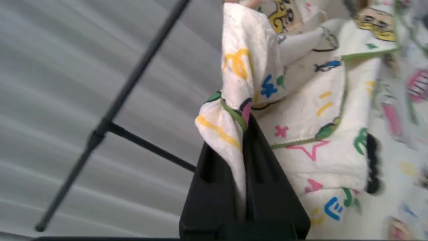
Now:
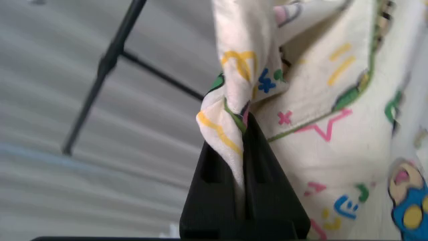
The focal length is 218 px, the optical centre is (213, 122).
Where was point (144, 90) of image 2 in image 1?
[129, 160]
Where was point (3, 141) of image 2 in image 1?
out of view
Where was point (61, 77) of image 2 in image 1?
[47, 152]
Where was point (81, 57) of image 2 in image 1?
[69, 133]
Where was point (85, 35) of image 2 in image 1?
[77, 112]
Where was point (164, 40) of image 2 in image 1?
[150, 114]
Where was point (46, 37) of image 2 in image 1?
[38, 116]
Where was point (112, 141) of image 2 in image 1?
[92, 217]
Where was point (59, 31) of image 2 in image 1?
[52, 110]
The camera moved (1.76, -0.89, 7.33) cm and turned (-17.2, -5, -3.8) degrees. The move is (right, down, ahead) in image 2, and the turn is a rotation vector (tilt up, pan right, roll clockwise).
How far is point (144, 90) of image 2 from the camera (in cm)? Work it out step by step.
In image 1: (129, 160)
Lens distortion: small
With the camera's turn undone = (129, 160) rotated by (17.2, 5, 3.8) degrees = (150, 89)
Shift in x = 150 − 144 = 6 px, too small to triangulate
Depth ≈ 121.2 cm
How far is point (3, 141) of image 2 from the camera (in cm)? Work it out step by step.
In image 1: out of view, so can't triangulate
Depth ≈ 124.2 cm
